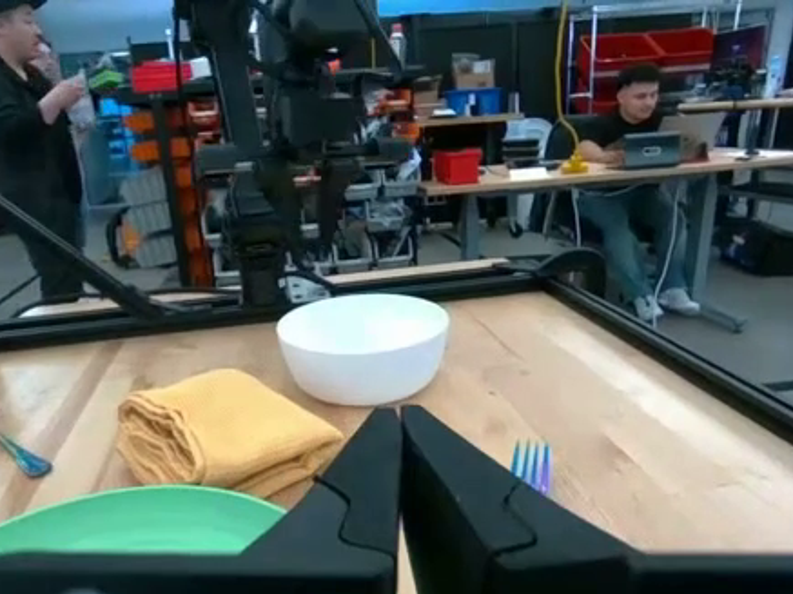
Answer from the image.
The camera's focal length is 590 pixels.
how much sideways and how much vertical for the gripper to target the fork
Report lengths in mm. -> Right by 120 millimeters and down by 165 millimeters.
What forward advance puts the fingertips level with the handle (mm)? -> 288 millimeters.
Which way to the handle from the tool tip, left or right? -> Left.
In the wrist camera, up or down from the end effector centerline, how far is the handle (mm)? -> Down by 203 millimeters.
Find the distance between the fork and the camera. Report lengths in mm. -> 400 millimeters.
